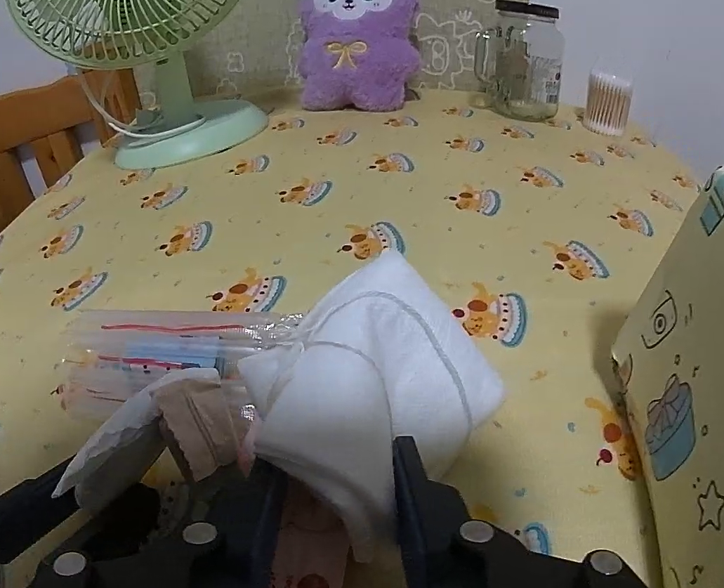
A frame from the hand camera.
Range to the table at pixel (409, 195), in centimetres?
roughly 28.3 centimetres
Range to the surface at (266, 568), in centimetres?
roughly 7.0 centimetres
Range to the surface at (555, 514), in centimetres?
roughly 11.7 centimetres
Range to the surface at (601, 44), in centimetres?
roughly 45.7 centimetres
Range to the surface at (98, 570), in centimetres?
roughly 5.8 centimetres
Range to the surface at (243, 400), in centimetres?
roughly 11.3 centimetres
